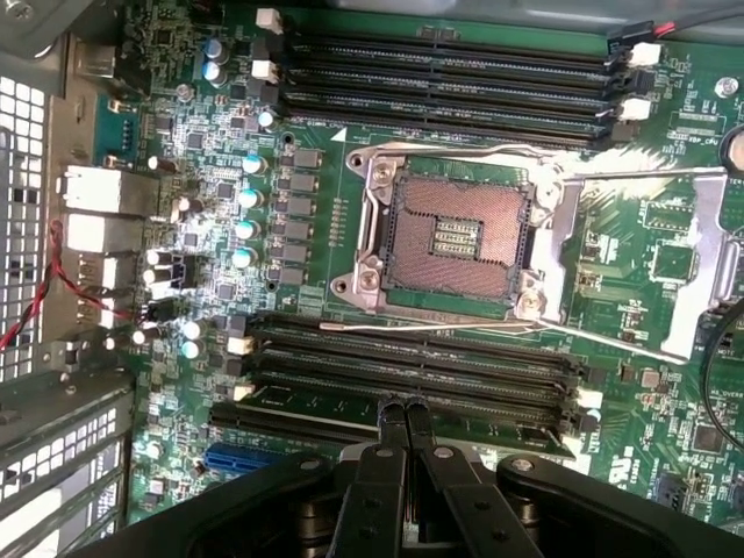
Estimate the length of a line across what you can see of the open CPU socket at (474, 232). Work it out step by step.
True span ≈ 8.4 cm
Edge pixels: (361, 220), (562, 242)
Span in the image = √((562 - 361)² + (242 - 220)²) = 202 px
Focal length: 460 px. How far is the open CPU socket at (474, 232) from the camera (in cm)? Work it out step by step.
Distance from the camera = focal length · true span / span in the image = 460 · 8.4 / 202 = 19.1 cm
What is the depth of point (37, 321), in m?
0.182
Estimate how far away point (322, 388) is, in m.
0.206
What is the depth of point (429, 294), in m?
0.201
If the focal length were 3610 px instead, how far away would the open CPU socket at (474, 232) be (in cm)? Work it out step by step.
Distance from the camera = focal length · true span / span in the image = 3610 · 8.4 / 202 = 150.1 cm
